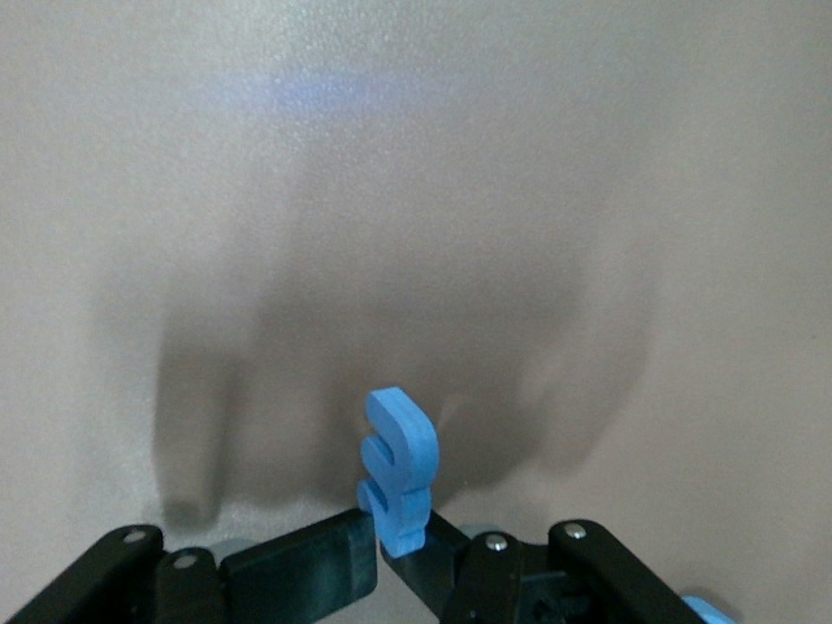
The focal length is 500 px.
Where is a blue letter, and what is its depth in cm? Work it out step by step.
Position in the image: (397, 471)
Edge pixels: (391, 555), (405, 393)
Apparent size = √((405 - 391)² + (555 - 393)²) = 163 px
True size ≈ 4.0 cm
Depth = focal length · true size / apparent size = 500 · 4.0 / 163 = 12.3 cm
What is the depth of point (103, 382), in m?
0.129
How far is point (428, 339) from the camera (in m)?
0.139
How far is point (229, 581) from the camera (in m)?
0.102
